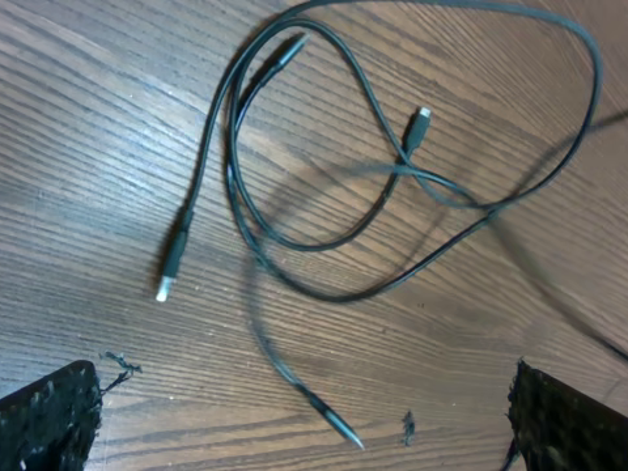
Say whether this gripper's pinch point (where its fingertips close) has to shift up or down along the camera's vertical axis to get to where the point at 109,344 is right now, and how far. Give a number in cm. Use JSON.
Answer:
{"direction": "down", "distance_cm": 2.3}

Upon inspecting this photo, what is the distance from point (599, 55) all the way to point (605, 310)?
0.297 meters

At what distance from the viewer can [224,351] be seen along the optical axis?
255 millimetres

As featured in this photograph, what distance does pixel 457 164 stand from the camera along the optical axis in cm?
34.3

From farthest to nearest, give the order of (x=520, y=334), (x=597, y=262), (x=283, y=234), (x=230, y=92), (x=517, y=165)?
1. (x=597, y=262)
2. (x=520, y=334)
3. (x=517, y=165)
4. (x=283, y=234)
5. (x=230, y=92)

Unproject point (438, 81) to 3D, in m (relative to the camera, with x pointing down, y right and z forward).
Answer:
(-0.116, 0.094, 0.320)

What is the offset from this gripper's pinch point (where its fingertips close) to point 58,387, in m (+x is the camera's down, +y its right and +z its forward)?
(-0.005, -0.047, -0.016)

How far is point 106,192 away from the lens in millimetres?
209

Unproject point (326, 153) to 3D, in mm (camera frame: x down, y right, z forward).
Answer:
(-53, 8, 275)

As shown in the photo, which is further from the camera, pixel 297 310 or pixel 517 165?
pixel 517 165

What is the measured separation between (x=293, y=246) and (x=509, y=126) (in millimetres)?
235

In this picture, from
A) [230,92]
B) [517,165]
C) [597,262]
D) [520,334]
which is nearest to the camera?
[230,92]

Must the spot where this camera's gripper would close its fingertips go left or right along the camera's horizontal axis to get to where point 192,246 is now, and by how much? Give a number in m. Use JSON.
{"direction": "left", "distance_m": 0.066}

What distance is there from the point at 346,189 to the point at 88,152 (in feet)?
0.509

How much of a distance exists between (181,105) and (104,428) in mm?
176

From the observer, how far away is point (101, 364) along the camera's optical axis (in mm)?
219

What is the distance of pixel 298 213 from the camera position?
0.270 meters

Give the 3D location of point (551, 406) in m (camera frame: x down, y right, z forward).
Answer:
(0.033, 0.045, 0.081)

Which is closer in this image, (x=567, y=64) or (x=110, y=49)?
(x=110, y=49)

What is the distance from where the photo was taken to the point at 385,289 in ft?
1.046

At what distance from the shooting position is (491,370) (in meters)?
0.408

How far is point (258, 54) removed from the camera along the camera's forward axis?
0.793 ft

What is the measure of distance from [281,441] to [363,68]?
10.08 inches

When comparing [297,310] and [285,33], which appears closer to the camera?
[285,33]

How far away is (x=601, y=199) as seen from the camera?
1.565ft

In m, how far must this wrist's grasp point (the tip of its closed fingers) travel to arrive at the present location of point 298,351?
0.194

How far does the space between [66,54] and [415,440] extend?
14.45 inches
